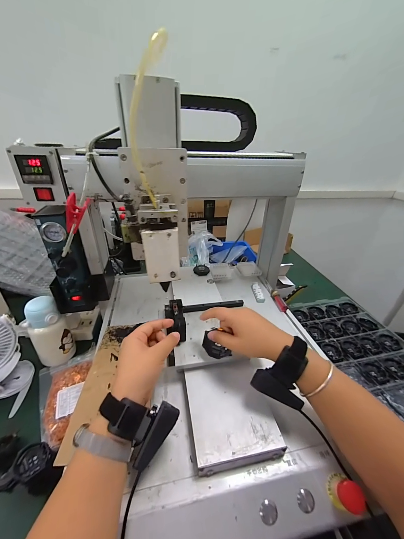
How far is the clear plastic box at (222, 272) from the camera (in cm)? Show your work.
Endpoints: (209, 272), (232, 272)
Actual size ≈ 7.1 cm
Apparent size = 232 − 209 = 23 px
Focal length ≈ 220 px
Distance = focal length × actual size ÷ apparent size = 220 × 7.1 ÷ 23 = 67.9 cm
